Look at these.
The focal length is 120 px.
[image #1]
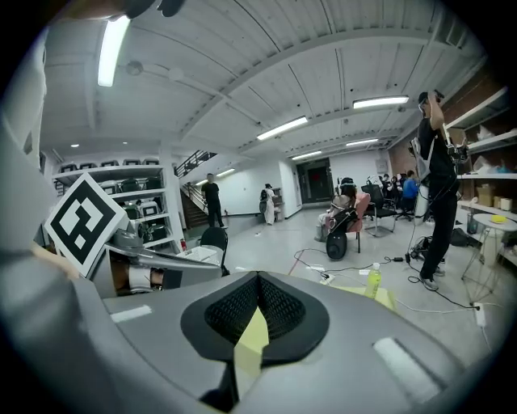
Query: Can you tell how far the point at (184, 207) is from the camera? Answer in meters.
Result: roughly 4.12 m
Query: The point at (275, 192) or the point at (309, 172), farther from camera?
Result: the point at (309, 172)
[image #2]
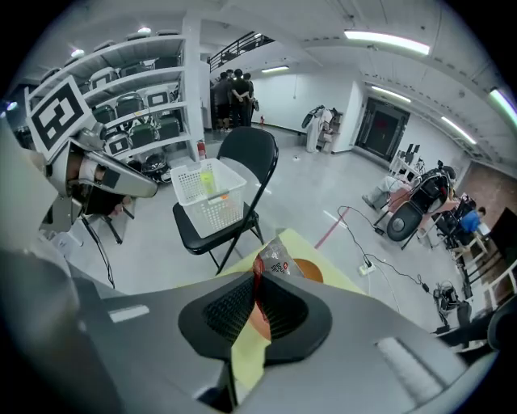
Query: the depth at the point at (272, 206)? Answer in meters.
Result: roughly 1.33 m
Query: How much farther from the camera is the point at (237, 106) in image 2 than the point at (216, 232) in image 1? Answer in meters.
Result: 1.41 m
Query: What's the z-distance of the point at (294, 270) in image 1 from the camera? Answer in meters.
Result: roughly 1.49 m
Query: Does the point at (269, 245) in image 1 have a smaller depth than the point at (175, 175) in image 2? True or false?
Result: false
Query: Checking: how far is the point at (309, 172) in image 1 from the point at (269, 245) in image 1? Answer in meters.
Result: roughly 4.86 m
